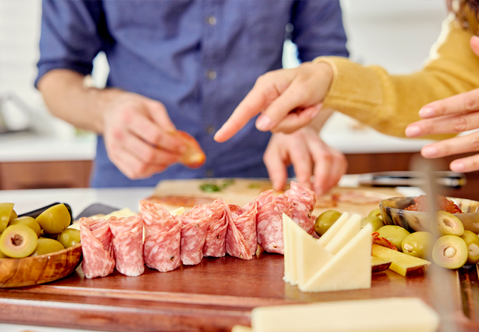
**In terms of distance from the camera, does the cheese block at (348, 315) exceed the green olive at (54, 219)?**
no

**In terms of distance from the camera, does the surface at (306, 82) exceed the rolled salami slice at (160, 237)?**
yes

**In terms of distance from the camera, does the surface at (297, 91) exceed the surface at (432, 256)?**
yes

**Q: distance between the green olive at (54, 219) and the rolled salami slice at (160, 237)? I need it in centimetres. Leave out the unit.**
7.9

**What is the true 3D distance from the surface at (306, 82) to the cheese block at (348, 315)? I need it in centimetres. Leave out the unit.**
28.0

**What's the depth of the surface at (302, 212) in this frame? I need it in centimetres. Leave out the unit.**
44.9

